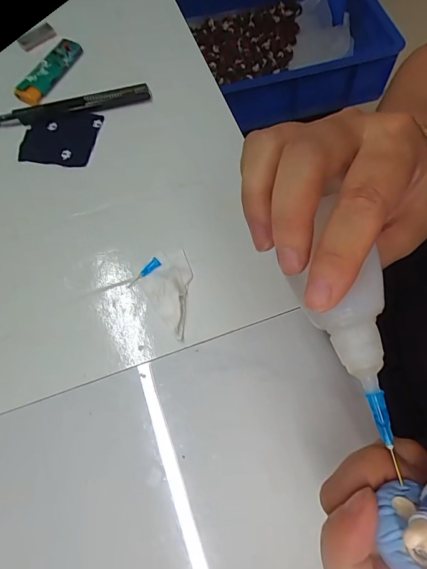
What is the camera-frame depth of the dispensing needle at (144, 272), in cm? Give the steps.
Opposite edges: (157, 259), (128, 288)
Physical size across the line of sight ≈ 3.1 cm
Size in the image = √((157 − 128)² + (288 − 259)²) = 41 px
Focal length ≈ 380 px
Depth = focal length × physical size / size in the image = 380 × 3.1 / 41 = 28.7 cm
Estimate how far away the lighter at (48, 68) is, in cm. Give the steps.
Opposite edges: (78, 43), (21, 101)
Physical size across the line of sight ≈ 7.6 cm
Size in the image = √((78 − 21)² + (101 − 43)²) = 81 px
Depth = focal length × physical size / size in the image = 380 × 7.6 / 81 = 35.7 cm
